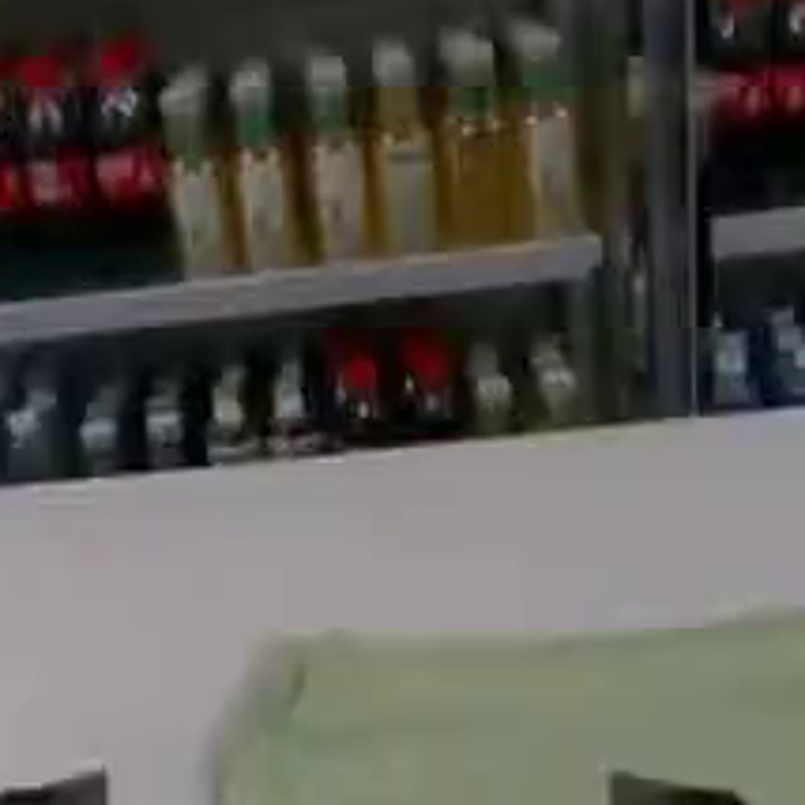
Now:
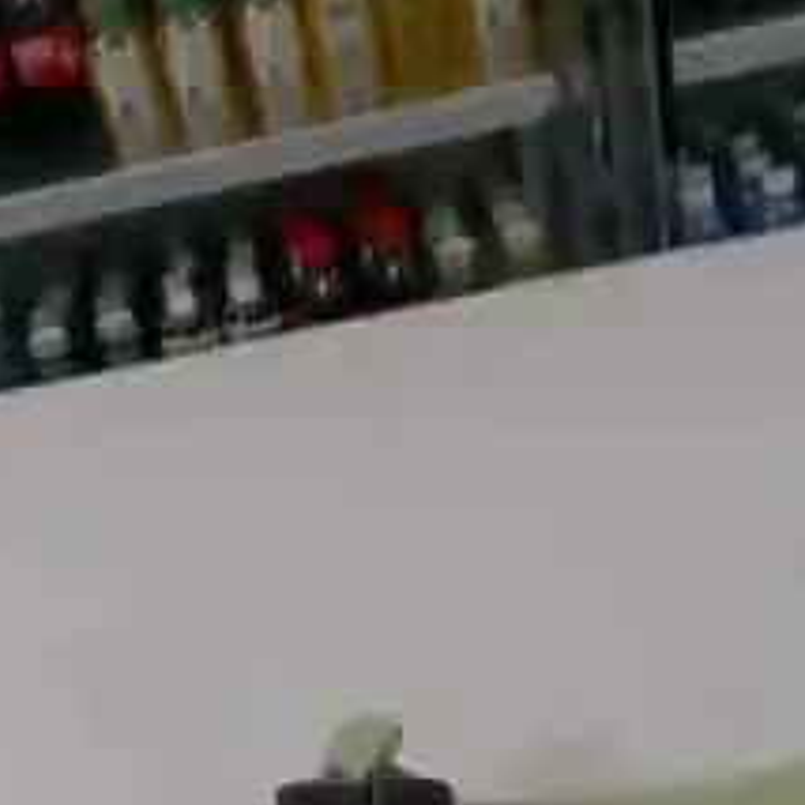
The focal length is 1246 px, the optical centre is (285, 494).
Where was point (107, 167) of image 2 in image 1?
[172, 279]
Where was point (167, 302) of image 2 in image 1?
[214, 410]
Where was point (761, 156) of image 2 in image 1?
[796, 331]
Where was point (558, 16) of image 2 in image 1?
[610, 183]
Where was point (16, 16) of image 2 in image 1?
[104, 134]
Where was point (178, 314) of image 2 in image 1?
[224, 422]
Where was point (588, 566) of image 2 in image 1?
[534, 693]
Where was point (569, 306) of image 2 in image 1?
[563, 459]
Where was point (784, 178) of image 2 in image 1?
out of view
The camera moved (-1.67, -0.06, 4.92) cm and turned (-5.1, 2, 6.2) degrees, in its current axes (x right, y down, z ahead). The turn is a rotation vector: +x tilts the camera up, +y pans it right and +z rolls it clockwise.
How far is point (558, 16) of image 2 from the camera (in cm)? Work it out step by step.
Match in image 1: (610, 183)
Lens distortion: small
Corrected for the turn = (610, 183) rotated by (5.1, -2, -6.2) degrees = (530, 33)
Disparity in x = 530 - 558 = -28 px
Pixels from centre = 530 - 285 = 245 px
Depth = (focal length · move right - pixels from centre · move ahead) / disparity = (1246 · (-1.67) - 245 · 4.92) / (-28) = (-2080.82 - 1205.4) / (-28) = -3286.22 / (-28) = 117.4 cm
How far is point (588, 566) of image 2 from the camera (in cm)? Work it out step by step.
Match in image 1: (534, 693)
Lens distortion: small
Corrected for the turn = (534, 693) rotated by (5.1, -2, -6.2) degrees = (501, 555)
Disparity in x = 501 - 588 = -87 px
Pixels from centre = 501 - 285 = 216 px
Depth = (focal length · move right - pixels from centre · move ahead) / disparity = (1246 · (-1.67) - 216 · 4.92) / (-87) = (-2080.82 - 1062.72) / (-87) = -3143.54 / (-87) = 36.1 cm
